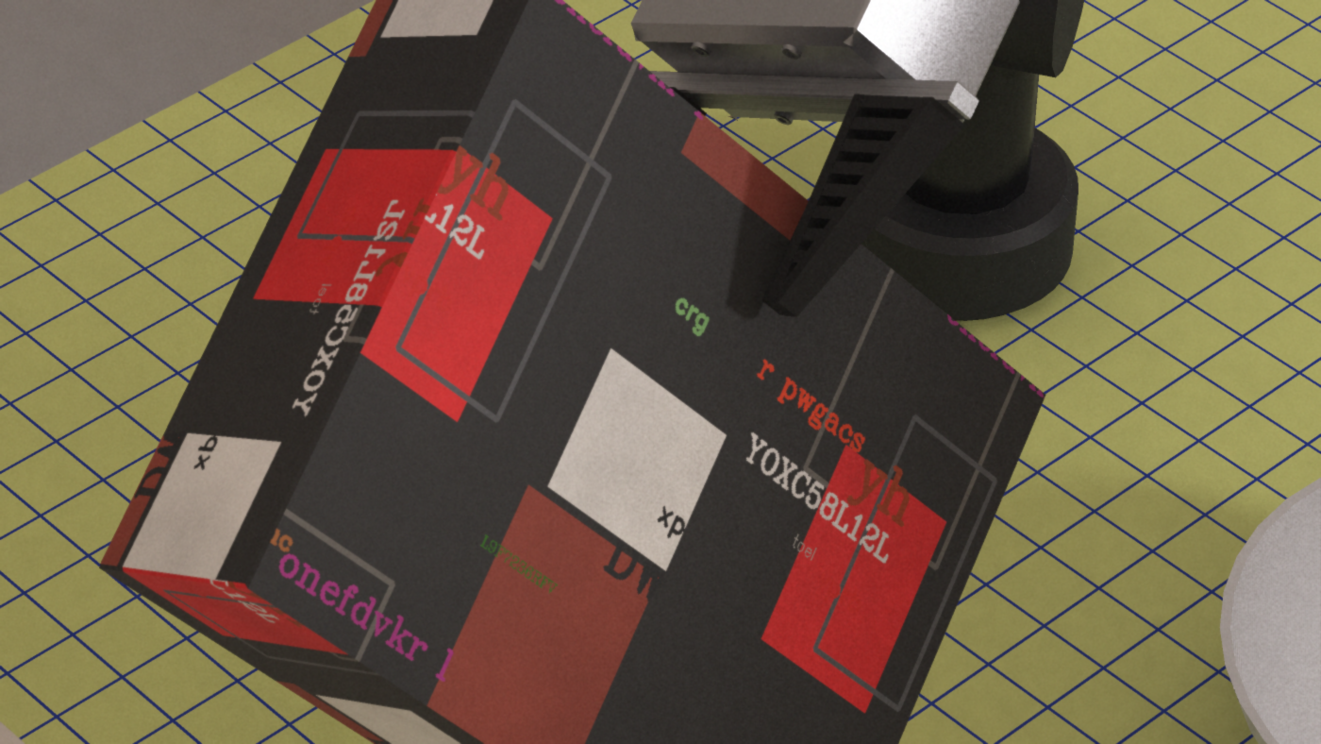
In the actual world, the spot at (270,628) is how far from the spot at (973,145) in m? 0.48 metres.
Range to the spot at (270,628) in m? 0.97 metres.
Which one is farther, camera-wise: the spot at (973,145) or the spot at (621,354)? The spot at (973,145).
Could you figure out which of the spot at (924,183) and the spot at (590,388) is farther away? The spot at (924,183).
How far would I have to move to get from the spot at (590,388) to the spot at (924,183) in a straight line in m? 0.42 metres.
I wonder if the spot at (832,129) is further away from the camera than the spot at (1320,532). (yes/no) Yes.
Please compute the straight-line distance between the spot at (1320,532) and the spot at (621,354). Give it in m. 0.35 metres.
